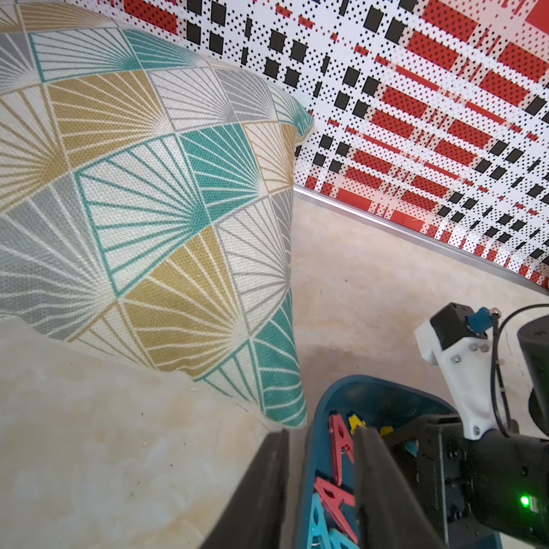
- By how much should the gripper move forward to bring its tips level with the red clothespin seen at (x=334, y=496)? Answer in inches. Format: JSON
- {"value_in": 3.8}
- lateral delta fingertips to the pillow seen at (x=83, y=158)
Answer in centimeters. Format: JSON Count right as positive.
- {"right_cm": -14.3}
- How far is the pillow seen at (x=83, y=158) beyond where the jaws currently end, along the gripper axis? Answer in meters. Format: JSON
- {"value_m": 0.134}
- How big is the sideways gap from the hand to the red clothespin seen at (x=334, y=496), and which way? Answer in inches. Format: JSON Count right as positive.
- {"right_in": 0.6}
